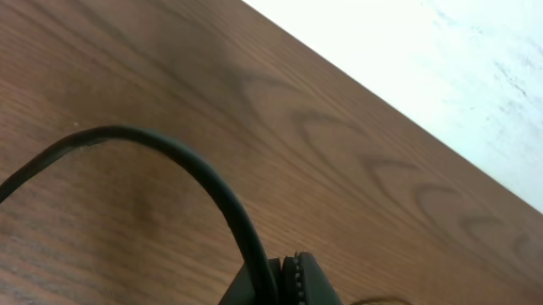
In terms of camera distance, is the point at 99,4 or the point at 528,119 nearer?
the point at 99,4

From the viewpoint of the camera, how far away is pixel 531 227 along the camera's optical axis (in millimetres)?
591

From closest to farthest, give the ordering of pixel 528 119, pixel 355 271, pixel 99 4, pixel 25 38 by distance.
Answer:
pixel 25 38 → pixel 99 4 → pixel 355 271 → pixel 528 119

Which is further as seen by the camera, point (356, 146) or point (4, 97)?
point (356, 146)

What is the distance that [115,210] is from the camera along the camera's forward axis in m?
0.284

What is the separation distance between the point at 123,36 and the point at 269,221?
0.224m

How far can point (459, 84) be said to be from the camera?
415mm

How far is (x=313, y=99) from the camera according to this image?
41.6 centimetres

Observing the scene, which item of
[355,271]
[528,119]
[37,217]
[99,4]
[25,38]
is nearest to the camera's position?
[37,217]

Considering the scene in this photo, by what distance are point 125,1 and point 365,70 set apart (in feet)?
0.938

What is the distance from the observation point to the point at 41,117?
0.275 metres

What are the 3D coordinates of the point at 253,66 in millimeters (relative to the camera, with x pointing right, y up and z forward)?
(-20, 95, 385)

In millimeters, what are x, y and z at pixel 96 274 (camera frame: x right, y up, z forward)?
(-133, -93, 267)

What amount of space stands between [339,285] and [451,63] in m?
0.279

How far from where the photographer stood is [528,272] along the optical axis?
55.3cm

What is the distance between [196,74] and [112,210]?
0.152 m

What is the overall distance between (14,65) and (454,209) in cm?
54.3

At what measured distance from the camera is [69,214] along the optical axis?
10.56 inches

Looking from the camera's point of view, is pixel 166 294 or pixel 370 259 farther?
pixel 370 259

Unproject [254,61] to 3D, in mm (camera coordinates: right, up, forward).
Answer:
(-19, 102, 388)

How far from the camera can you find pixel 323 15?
1.269 ft

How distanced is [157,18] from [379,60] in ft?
0.843

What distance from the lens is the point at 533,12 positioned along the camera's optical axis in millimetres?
309
